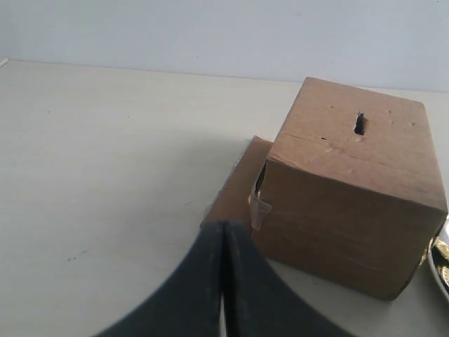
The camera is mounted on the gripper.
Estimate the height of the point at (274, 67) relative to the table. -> 2.5 cm
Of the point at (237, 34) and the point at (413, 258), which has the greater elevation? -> the point at (237, 34)
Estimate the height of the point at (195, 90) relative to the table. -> 0.0 cm
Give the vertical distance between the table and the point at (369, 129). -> 10.4 cm
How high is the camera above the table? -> 26.3 cm
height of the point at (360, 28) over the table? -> 10.8 cm
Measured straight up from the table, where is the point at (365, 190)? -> 10.3 cm
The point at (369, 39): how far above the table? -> 9.1 cm
